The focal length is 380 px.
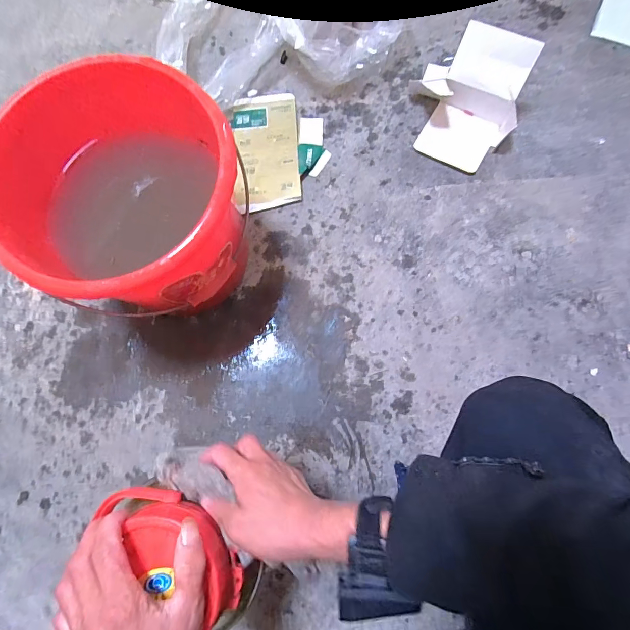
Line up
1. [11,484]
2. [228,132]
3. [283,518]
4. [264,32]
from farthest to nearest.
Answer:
[264,32] → [11,484] → [228,132] → [283,518]

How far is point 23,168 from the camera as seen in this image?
47.9cm

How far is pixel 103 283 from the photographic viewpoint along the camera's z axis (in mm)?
403

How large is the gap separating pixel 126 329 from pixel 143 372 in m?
0.085

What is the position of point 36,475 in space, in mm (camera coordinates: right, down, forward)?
(-462, 267, 633)

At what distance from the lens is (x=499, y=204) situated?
71.7cm

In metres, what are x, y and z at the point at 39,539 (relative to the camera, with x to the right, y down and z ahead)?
(-0.445, 0.363, 0.616)

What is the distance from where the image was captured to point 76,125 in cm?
49.8

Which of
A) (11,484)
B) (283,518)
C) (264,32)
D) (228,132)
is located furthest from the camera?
(264,32)

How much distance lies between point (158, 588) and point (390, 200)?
2.190 ft

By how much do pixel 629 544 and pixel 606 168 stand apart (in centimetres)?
76.7

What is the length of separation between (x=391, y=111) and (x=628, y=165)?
1.538ft

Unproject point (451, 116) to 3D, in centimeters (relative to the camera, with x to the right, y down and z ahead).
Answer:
(27.6, -40.3, 77.4)

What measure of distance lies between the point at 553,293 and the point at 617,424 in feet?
0.776

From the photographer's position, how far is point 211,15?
2.824ft

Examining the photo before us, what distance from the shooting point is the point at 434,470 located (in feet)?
1.032

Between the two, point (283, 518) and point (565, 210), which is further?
point (565, 210)

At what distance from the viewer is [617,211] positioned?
719 millimetres

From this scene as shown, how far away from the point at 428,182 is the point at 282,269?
1.083ft

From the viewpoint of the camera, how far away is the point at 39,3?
899mm

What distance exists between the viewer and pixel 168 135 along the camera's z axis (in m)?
0.546

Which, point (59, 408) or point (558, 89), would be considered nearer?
point (59, 408)
